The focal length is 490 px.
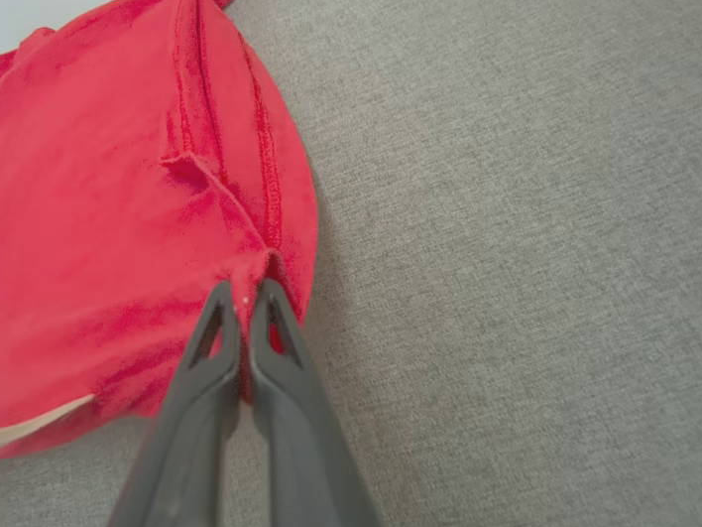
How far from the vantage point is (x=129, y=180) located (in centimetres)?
21.4

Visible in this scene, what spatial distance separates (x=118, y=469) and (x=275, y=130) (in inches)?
5.69

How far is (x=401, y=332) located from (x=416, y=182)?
0.060 meters

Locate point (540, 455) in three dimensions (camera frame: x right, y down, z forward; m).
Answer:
(0.050, 0.051, 0.137)

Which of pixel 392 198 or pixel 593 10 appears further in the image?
pixel 593 10

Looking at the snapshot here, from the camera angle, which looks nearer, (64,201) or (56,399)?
(56,399)

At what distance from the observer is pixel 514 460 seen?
13.8 cm

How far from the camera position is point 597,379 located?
0.145 meters

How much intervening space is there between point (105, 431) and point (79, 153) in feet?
0.478

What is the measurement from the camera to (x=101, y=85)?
26.0 cm

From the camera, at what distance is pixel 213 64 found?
22.1 centimetres

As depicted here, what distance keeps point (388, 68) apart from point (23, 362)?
0.650ft

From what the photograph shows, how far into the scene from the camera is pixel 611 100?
0.192 meters

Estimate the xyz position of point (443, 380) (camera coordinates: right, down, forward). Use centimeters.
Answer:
(2.7, 3.5, 15.3)

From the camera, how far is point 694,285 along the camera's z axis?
0.501ft

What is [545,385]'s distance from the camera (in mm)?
147

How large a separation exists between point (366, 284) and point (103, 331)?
3.90 inches

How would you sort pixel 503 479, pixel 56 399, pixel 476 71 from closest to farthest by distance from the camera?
pixel 503 479 < pixel 56 399 < pixel 476 71

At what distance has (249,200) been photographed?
180mm

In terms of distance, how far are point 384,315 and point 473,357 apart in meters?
0.030

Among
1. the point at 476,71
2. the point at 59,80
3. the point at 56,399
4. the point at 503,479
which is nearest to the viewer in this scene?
the point at 503,479

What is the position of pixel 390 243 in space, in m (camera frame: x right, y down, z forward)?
(0.013, -0.007, 0.178)
